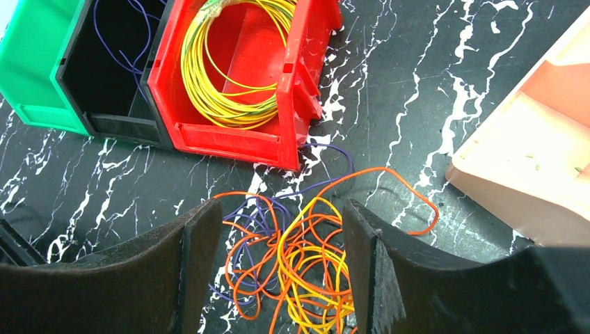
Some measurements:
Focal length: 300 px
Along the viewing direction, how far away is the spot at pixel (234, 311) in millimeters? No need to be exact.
250 mm.

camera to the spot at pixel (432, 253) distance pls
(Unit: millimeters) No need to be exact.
80 mm.

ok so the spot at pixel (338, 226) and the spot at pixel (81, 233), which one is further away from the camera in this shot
The spot at pixel (81, 233).

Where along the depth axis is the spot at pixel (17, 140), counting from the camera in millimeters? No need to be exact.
418 mm.

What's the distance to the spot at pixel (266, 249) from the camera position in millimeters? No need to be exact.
253 mm.

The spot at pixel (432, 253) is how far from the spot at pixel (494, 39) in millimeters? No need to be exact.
227 mm.

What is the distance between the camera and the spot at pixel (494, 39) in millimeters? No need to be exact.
230 mm.

